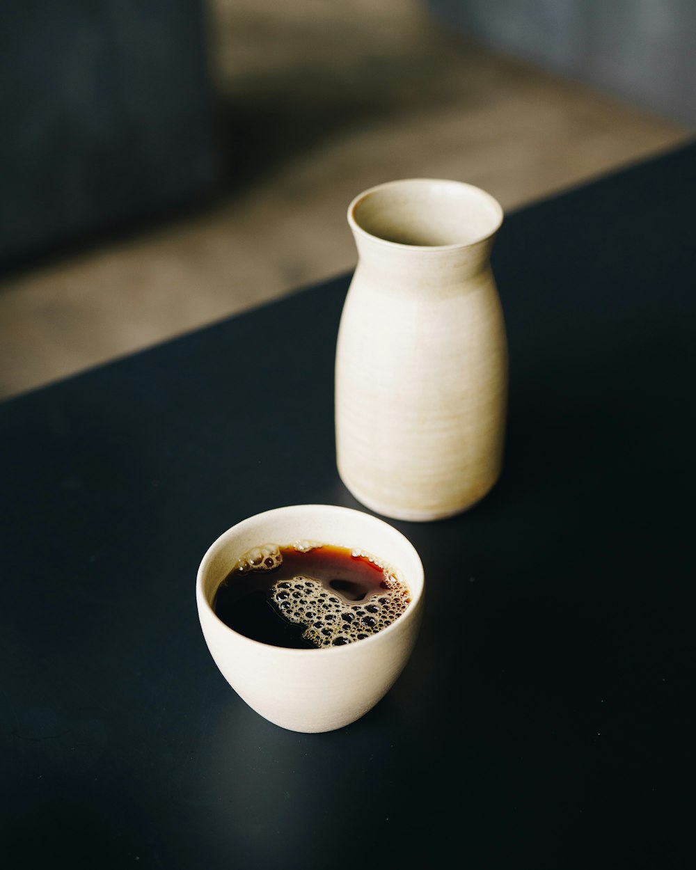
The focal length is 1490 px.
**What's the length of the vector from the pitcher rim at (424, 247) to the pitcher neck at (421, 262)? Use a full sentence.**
The pitcher neck at (421, 262) lies at a distance from the pitcher rim at (424, 247) of about 1.2 cm.

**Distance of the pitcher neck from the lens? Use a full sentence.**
The image puts the pitcher neck at a depth of 65.4 cm.

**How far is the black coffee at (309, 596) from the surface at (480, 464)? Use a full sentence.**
The 3D distance between the black coffee at (309, 596) and the surface at (480, 464) comes to 12.7 cm.

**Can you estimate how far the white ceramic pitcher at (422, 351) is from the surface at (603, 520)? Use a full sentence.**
Measured point to point, the surface at (603, 520) and the white ceramic pitcher at (422, 351) are 13.1 cm apart.

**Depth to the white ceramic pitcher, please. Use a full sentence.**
The camera sees the white ceramic pitcher at a depth of 67.5 cm.

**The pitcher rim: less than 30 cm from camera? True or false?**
false

